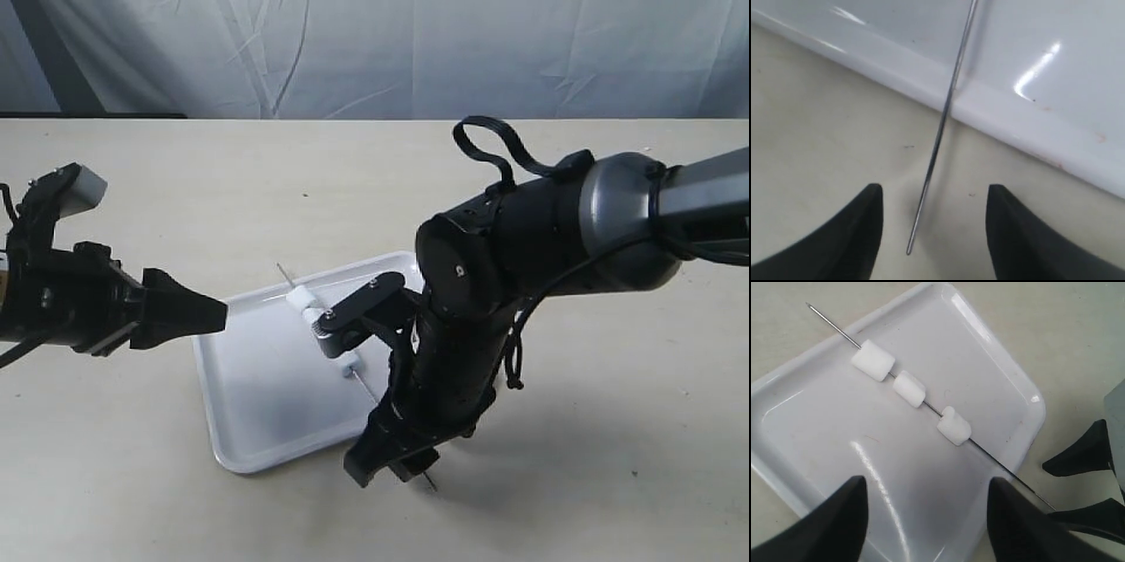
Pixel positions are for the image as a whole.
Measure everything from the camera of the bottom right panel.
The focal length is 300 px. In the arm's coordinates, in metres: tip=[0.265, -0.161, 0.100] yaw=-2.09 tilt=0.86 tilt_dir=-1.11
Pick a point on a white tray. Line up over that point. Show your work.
White tray: pixel (803, 424)
Going straight down, the gripper lands at: (838, 506)
Error right in the image ~ -0.029 m
Error up in the image ~ 0.054 m
Image right, in the arm's axes = (cos(yaw), sin(yaw)) = (cos(-2.09), sin(-2.09)) = (-0.496, -0.868)
Image up, in the arm's axes = (-sin(yaw), cos(yaw)) = (0.868, -0.496)
Move = error right * image right + error up * image up = -0.029 * (-0.496, -0.868) + 0.054 * (0.868, -0.496) = (0.061, -0.002) m
Target = tip + move = (0.265, -0.161) + (0.061, -0.002) = (0.326, -0.163) m
Distance to move = sqrt(0.061**2 + (-0.002)**2) = 0.061 m
Lined up already (within 0.02 m)? 0.061 >= 0.02, so no
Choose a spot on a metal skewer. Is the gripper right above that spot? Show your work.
Metal skewer: pixel (831, 324)
Going straight down, the gripper lands at: (838, 506)
Error right in the image ~ -0.019 m
Error up in the image ~ 0.142 m
Image right, in the arm's axes = (cos(yaw), sin(yaw)) = (cos(-2.09), sin(-2.09)) = (-0.496, -0.868)
Image up, in the arm's axes = (-sin(yaw), cos(yaw)) = (0.868, -0.496)
Move = error right * image right + error up * image up = -0.019 * (-0.496, -0.868) + 0.142 * (0.868, -0.496) = (0.133, -0.054) m
Target = tip + move = (0.265, -0.161) + (0.133, -0.054) = (0.398, -0.215) m
Distance to move = sqrt(0.133**2 + (-0.054)**2) = 0.144 m
Lined up (within 0.02 m)? 0.144 >= 0.02, so no
